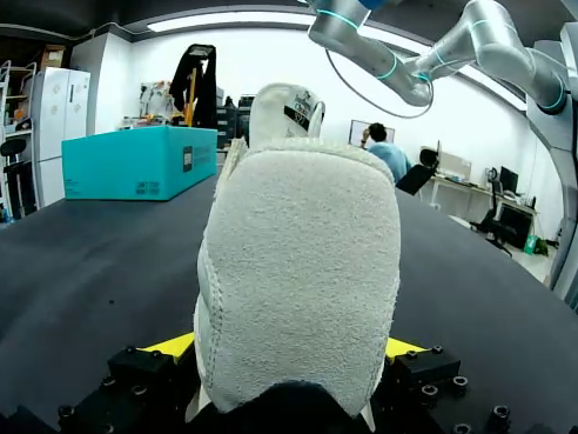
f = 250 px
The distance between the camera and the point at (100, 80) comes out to 2.2 m.
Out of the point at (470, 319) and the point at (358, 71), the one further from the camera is the point at (358, 71).
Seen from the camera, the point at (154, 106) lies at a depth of 2.9 m.
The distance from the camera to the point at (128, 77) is 2.7 m.
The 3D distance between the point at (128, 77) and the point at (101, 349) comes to 4.1 m.
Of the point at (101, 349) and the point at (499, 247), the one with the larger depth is the point at (499, 247).
